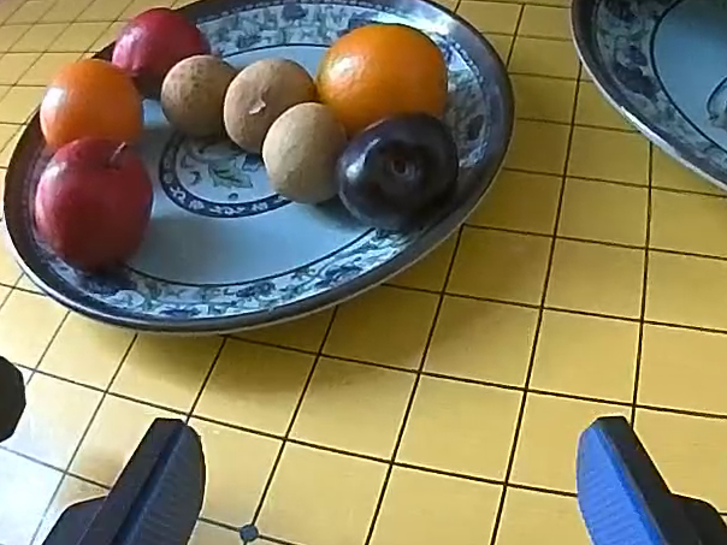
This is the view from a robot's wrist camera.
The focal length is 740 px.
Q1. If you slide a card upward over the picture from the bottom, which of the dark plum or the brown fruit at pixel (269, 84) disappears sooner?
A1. The dark plum.

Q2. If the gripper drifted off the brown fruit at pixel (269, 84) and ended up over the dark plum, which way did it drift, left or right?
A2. Right.

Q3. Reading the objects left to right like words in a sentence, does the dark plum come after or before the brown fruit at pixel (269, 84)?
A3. After.

